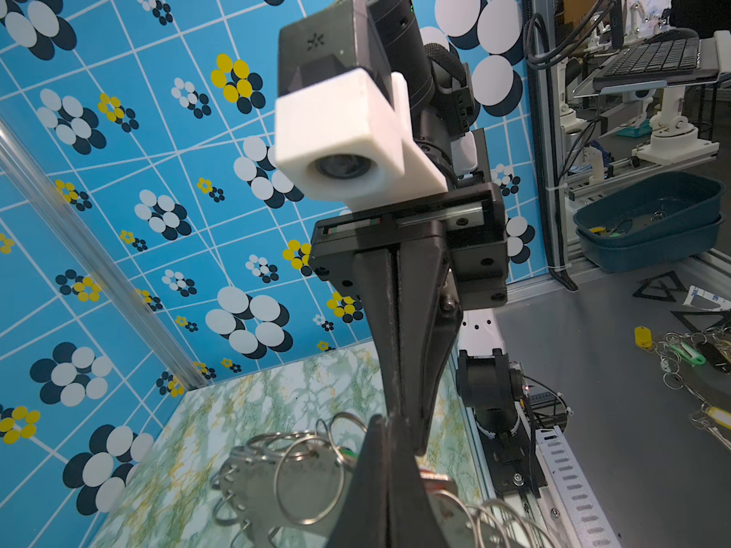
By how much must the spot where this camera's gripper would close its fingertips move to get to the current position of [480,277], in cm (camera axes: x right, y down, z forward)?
(6.0, -4.4, 7.1)

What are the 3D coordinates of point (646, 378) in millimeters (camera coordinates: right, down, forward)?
(444, 154, 466)

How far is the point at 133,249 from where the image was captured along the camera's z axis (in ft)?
2.461

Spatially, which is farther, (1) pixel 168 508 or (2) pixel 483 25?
(1) pixel 168 508

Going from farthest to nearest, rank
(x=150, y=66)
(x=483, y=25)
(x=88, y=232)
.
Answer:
(x=88, y=232), (x=150, y=66), (x=483, y=25)

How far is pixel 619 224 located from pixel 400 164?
864 millimetres

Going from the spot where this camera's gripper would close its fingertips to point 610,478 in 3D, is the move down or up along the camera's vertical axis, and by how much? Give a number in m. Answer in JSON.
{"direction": "down", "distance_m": 0.203}

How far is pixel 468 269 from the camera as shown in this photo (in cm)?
16.3

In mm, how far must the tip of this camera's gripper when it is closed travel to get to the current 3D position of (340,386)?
630

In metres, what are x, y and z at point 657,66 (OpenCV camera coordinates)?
(0.459, -0.304, 0.433)

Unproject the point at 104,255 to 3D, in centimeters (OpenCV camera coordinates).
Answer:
(-60.1, -4.4, 74.7)

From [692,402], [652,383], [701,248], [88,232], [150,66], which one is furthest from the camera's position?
[88,232]

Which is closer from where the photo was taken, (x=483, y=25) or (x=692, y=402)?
(x=692, y=402)

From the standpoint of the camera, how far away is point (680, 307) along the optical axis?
53.2 cm

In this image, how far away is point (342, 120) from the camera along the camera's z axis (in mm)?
80

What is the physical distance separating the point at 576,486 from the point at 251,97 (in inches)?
30.61

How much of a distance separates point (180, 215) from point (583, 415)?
851 millimetres

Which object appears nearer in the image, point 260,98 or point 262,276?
point 260,98

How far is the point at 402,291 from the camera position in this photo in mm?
135

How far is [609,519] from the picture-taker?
367 millimetres

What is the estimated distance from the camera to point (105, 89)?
58.0 cm

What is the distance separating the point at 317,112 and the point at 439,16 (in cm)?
57.7

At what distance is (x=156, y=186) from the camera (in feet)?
2.202

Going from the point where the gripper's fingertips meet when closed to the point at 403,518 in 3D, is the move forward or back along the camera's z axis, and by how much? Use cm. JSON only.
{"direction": "back", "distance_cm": 3.6}

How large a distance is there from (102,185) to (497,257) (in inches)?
32.65

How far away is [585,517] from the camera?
0.377 m

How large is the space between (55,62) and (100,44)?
0.093 m
